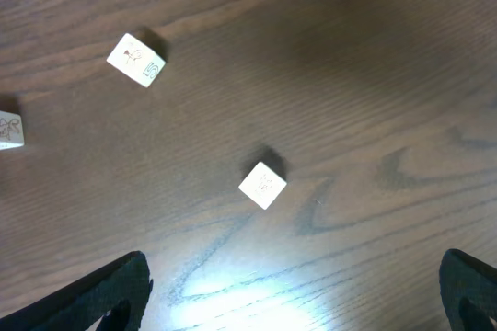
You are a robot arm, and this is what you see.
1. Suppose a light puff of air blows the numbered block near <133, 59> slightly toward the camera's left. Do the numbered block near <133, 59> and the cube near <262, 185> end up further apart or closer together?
Further apart.
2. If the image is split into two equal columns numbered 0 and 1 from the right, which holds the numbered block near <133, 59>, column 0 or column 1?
Column 1.
